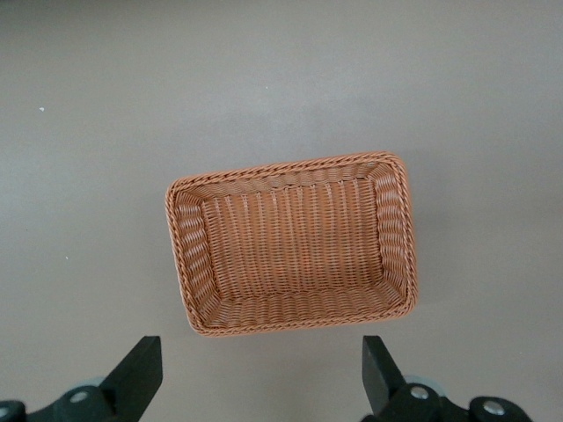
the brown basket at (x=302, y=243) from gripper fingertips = 38.2 cm.
